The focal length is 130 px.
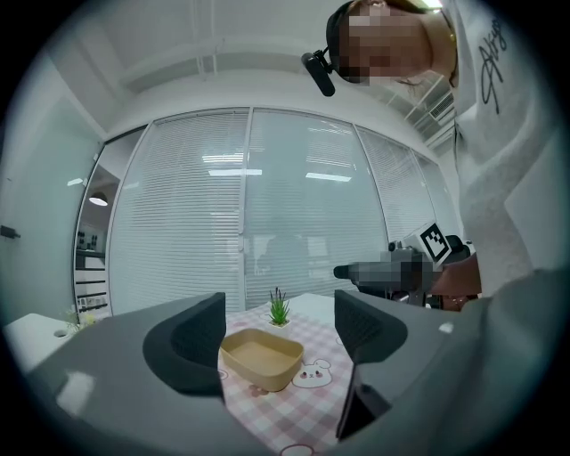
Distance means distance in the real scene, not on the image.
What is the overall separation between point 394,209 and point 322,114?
121.4 centimetres

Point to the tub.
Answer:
(261,358)

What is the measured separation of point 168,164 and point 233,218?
75.1cm

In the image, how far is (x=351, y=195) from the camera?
3.189ft

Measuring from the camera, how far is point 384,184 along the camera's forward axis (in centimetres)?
108.8

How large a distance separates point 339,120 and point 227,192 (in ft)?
4.655

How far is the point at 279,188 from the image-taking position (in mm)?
882

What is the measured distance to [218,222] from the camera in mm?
774

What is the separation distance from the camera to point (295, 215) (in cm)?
85.6

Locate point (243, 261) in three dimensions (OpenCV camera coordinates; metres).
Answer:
(-0.237, 0.194, 0.732)

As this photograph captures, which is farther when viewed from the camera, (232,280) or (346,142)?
(346,142)

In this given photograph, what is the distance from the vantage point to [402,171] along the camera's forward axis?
1224 mm

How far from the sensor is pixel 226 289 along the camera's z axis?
2.265 feet

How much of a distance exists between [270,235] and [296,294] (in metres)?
0.386

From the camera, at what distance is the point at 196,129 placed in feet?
3.007

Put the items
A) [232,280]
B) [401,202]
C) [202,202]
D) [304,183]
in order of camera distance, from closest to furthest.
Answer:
1. [232,280]
2. [202,202]
3. [304,183]
4. [401,202]

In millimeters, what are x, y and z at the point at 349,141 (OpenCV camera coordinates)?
(644, -868, 1138)

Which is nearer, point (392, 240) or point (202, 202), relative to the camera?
point (202, 202)
